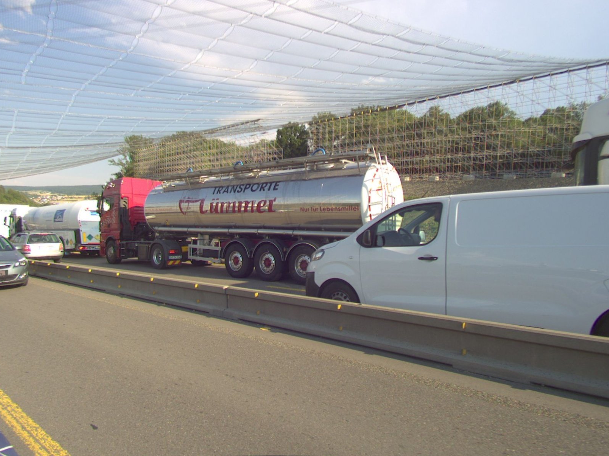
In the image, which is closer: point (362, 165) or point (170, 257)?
point (362, 165)

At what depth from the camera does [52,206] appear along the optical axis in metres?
23.8

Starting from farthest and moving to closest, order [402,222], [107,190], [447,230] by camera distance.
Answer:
[107,190], [402,222], [447,230]

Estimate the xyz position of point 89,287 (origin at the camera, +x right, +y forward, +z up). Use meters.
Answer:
(-5.51, 9.35, -1.50)

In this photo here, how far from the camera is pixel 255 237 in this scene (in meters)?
12.1

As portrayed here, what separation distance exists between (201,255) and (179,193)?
239 cm

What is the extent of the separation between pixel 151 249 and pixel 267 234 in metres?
5.96

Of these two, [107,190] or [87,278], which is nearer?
[87,278]

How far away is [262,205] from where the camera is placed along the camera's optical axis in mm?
11052

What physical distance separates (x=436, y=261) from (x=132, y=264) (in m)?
15.4

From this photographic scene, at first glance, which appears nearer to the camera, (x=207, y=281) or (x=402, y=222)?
(x=402, y=222)

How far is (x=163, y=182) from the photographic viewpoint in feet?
49.3

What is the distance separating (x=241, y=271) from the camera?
1125 centimetres

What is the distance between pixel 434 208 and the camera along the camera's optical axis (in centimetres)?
520

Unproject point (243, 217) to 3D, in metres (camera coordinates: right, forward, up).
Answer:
(-1.91, 11.63, 0.33)

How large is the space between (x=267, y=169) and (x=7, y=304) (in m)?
7.30

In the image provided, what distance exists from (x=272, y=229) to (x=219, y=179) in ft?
11.2

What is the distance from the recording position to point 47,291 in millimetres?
8931

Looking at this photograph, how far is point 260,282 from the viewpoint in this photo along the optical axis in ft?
34.6

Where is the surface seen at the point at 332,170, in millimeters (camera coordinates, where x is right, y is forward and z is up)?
(751, 10405, 1531)

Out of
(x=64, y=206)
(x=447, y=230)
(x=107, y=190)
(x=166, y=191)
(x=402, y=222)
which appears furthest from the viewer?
(x=64, y=206)

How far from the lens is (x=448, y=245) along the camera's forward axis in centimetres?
472

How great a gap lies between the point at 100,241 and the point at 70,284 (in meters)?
7.69
